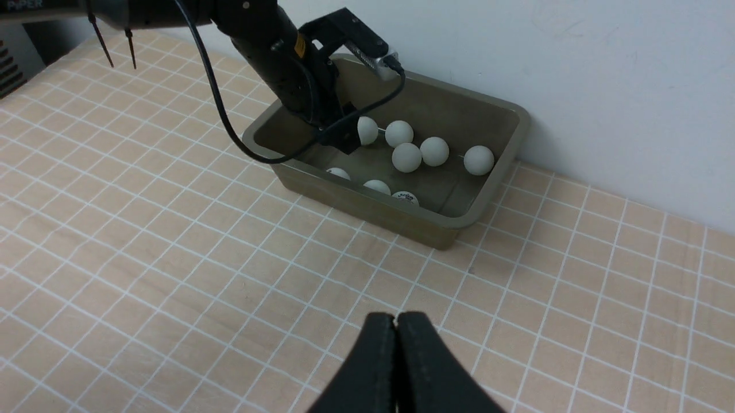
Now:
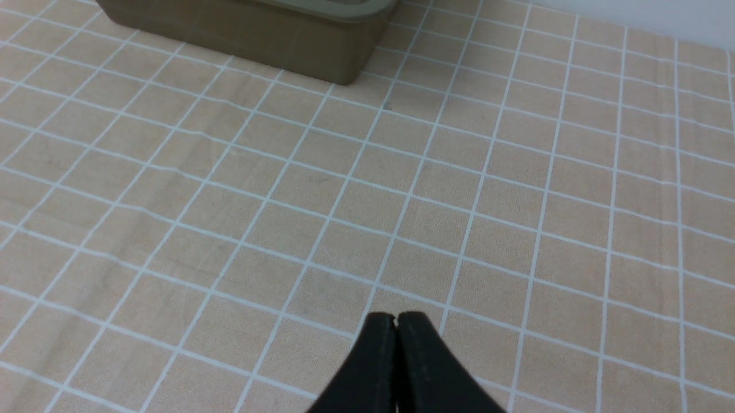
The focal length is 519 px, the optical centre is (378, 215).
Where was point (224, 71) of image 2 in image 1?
[359, 233]
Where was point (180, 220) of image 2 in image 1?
[328, 350]
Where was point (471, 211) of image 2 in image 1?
[526, 365]
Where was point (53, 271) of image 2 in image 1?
[251, 379]
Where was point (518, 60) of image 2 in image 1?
[574, 238]
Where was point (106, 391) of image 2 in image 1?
out of view
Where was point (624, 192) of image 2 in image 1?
[644, 361]
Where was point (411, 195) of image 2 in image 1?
[484, 347]
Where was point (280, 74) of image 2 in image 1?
[396, 238]
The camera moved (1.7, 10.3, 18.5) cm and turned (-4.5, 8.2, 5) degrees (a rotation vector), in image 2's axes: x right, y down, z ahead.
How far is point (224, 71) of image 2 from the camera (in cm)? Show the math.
Match in image 1: (359, 233)
Lens distortion: small
With the camera's turn undone = (359, 233) rotated by (4.5, -8.2, -5) degrees = (284, 197)
Parallax in y = 197 - 71 = 126 px
Pixels from centre = 197 - 215 = -18 px
Depth = (focal length * move down - pixels from centre * move ahead) / parallax = (519 * 10.3 - (-18) * 18.5) / 126 = (5345.7 - (-333)) / 126 = 5678.7 / 126 = 45.1 cm
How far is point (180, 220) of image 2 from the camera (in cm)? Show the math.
Match in image 1: (328, 350)
Lens distortion: small
With the camera's turn undone = (328, 350) rotated by (4.5, -8.2, -5) degrees = (263, 317)
Parallax in y = 317 - 220 = 97 px
Pixels from centre = 317 - 215 = 102 px
Depth = (focal length * move down - pixels from centre * move ahead) / parallax = (519 * 10.3 - 102 * 18.5) / 97 = (5345.7 - 1887) / 97 = 3458.7 / 97 = 35.7 cm
